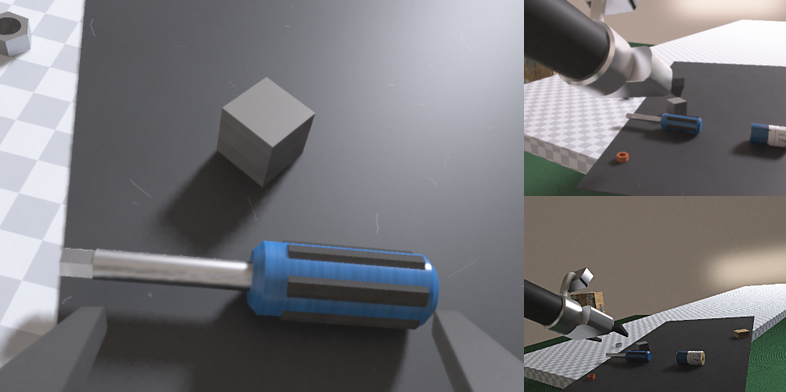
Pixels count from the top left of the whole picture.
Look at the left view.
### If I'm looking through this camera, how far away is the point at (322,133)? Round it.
Looks like 24 cm.

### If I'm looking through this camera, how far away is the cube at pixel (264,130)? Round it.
Looks like 21 cm.

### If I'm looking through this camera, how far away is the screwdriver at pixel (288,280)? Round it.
Looks like 18 cm.

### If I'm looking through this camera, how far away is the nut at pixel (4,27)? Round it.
Looks like 25 cm.

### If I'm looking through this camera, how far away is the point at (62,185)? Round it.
Looks like 21 cm.

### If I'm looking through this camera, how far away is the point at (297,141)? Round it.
Looks like 22 cm.

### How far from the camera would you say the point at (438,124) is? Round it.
25 cm.

